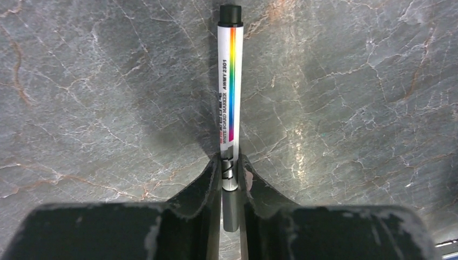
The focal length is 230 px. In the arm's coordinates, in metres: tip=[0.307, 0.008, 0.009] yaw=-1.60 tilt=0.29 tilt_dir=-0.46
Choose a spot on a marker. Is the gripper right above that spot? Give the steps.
Marker: pixel (229, 24)
Where the gripper would land: (229, 157)
Error right in the picture ≈ 0.000 m
Error up in the picture ≈ 0.082 m
Picture right, in the arm's axes = (cos(yaw), sin(yaw)) = (cos(-1.60), sin(-1.60)) = (-0.029, -1.000)
Picture up, in the arm's axes = (-sin(yaw), cos(yaw)) = (1.000, -0.029)
Move = error right · picture right + error up · picture up = 0.000 · (-0.029, -1.000) + 0.082 · (1.000, -0.029) = (0.082, -0.002) m
Target = tip + move = (0.307, 0.008) + (0.082, -0.002) = (0.389, 0.006) m
Length of the move = √(0.082² + (-0.002)²) = 0.082 m
Lined up (within 0.02 m)? 0.082 ≥ 0.02, so no
